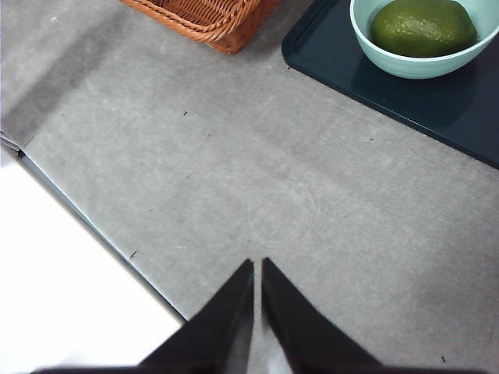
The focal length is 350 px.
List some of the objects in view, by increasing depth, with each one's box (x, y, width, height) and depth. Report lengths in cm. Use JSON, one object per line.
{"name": "light green bowl", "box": [350, 0, 149, 79], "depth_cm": 28.4}
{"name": "green avocado", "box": [370, 0, 107, 58], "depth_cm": 28.5}
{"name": "black tray", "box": [282, 0, 217, 168], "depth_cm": 30.1}

